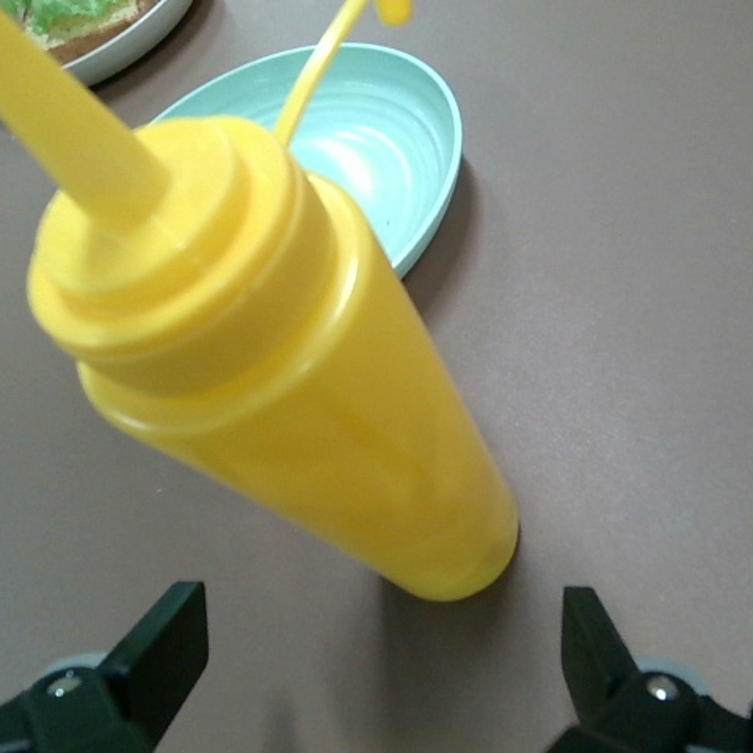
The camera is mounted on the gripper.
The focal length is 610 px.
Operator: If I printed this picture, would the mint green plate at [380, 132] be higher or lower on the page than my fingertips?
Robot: The mint green plate at [380, 132] is higher in the picture.
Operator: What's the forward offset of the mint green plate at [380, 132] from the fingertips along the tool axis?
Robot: 16.0 cm or so.
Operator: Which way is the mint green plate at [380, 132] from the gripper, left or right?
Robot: Left!
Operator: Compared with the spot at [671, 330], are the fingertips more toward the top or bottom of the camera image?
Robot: The fingertips are nearer the bottom of the camera image than the spot at [671, 330].
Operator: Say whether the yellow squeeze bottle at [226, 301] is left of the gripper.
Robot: Yes.
